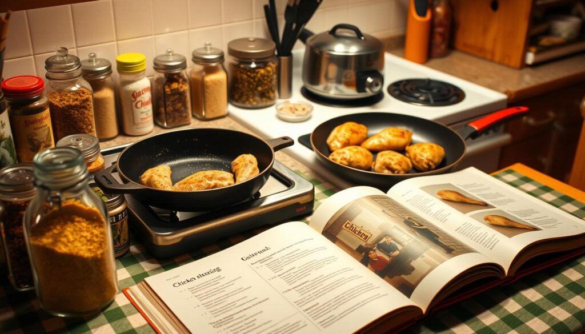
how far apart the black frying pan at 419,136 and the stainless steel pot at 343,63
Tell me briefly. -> 23 centimeters or so.
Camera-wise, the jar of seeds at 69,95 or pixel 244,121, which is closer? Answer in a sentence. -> The jar of seeds at 69,95 is nearer the lens.
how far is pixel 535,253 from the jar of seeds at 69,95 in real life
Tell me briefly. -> Close to 80 centimeters.
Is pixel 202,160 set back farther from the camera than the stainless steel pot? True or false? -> False.
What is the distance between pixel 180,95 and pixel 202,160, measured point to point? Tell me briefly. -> approx 23 centimeters
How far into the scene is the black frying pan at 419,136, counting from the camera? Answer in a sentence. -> I'd say 163 centimeters.
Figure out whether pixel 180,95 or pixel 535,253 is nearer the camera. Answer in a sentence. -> I'd say pixel 535,253.
